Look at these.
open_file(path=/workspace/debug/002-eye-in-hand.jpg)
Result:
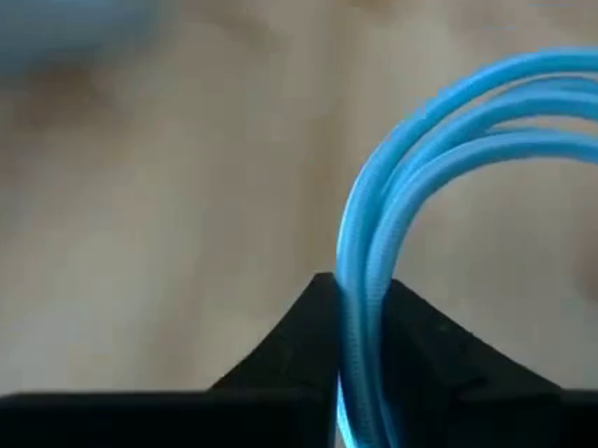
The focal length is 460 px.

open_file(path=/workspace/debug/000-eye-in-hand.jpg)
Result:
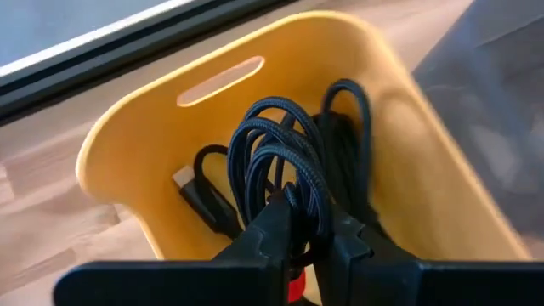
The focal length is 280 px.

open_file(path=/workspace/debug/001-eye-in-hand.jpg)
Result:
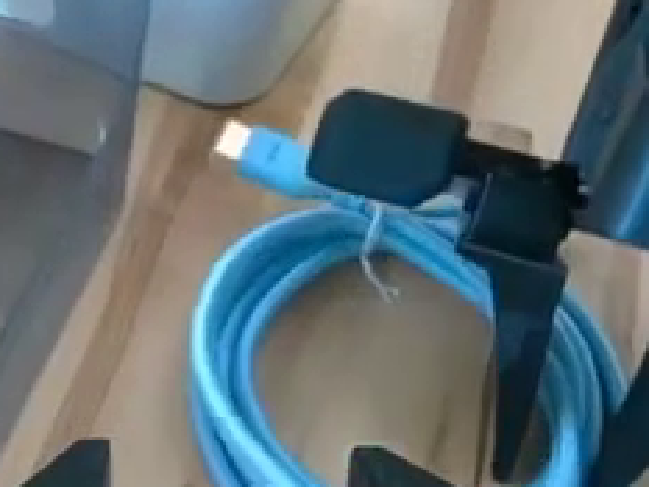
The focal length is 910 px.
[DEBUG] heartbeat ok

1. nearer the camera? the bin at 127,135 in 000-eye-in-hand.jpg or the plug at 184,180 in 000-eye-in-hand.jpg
bin
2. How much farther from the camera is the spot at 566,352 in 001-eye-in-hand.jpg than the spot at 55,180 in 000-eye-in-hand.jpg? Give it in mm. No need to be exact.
116
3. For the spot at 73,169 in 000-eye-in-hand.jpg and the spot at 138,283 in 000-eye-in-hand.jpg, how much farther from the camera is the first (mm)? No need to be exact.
158
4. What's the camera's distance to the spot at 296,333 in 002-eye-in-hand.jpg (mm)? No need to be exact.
75
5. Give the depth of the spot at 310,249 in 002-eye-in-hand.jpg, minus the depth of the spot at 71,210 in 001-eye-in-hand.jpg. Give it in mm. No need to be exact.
-148
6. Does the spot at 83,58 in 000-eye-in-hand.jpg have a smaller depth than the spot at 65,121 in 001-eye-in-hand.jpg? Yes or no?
Yes.
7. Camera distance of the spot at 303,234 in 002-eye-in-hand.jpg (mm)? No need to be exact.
175
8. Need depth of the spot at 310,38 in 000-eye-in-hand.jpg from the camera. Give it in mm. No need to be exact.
146
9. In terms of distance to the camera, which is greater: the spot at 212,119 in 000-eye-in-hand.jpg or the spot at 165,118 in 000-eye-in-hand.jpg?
spot at 212,119 in 000-eye-in-hand.jpg
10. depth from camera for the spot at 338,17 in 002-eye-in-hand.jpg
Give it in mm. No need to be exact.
214
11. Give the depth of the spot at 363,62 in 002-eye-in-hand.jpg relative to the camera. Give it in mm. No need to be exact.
201
